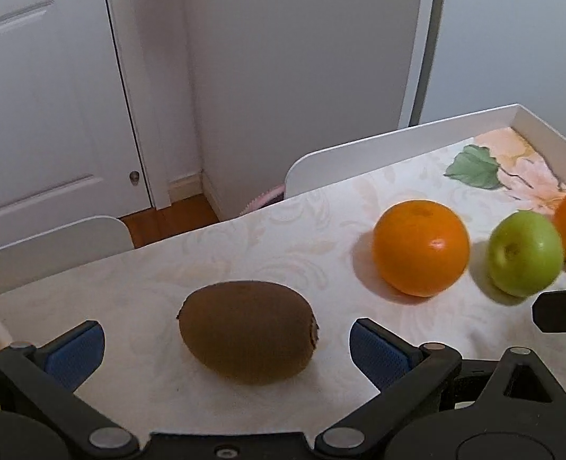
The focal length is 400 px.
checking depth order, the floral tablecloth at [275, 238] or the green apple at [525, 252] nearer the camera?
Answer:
the green apple
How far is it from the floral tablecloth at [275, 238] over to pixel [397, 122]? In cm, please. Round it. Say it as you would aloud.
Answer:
twenty-three centimetres
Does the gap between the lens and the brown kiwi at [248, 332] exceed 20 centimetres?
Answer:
no
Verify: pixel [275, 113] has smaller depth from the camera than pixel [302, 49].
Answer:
no
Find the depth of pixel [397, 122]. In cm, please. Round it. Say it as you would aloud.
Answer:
forty centimetres
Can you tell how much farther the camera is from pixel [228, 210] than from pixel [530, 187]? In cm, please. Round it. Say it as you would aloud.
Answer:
eighty-seven centimetres
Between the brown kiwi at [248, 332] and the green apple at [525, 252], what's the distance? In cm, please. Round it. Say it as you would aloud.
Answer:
seventeen centimetres
